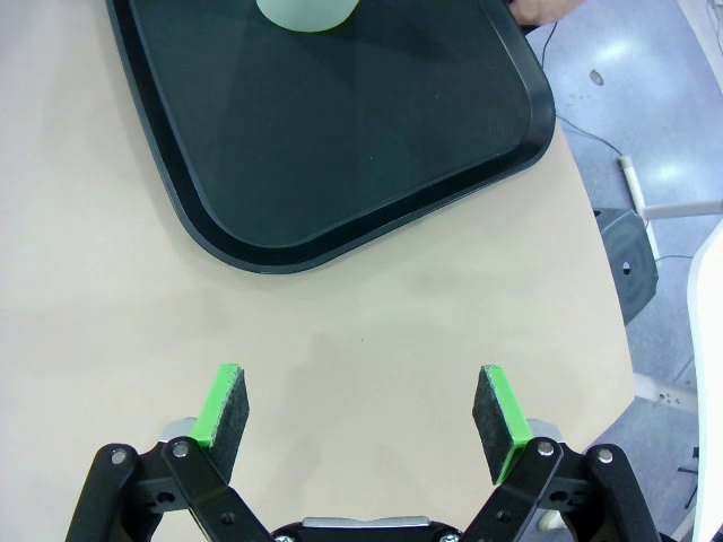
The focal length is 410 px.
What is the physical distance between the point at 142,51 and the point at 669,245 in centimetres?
197.9

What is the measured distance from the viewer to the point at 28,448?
18.5 centimetres

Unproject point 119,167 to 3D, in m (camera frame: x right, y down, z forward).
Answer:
(-0.143, -0.066, 0.202)

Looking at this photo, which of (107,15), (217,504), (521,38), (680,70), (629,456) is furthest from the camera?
(680,70)

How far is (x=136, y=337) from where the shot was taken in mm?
208

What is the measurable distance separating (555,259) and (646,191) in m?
1.64

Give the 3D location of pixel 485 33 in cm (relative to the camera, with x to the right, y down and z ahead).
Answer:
(9.2, -18.7, 26.0)

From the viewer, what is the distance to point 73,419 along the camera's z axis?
19.6 centimetres

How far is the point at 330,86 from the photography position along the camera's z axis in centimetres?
23.2

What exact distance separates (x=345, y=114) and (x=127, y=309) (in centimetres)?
17.3

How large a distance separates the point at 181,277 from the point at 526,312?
9.15 inches

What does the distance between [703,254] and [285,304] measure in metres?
0.47

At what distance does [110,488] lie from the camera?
7.0 cm

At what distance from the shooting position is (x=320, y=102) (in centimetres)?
23.1

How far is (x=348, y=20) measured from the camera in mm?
234

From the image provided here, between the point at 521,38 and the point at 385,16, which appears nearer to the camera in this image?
the point at 385,16

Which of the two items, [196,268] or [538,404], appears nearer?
[196,268]

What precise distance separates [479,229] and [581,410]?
18.3 centimetres

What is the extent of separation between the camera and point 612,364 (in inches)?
12.25

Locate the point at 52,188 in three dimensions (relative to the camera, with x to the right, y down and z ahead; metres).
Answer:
(-0.187, -0.056, 0.190)

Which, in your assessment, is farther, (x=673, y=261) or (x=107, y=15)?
(x=673, y=261)

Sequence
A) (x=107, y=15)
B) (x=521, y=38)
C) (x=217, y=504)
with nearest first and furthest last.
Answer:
(x=217, y=504), (x=107, y=15), (x=521, y=38)

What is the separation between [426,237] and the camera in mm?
257
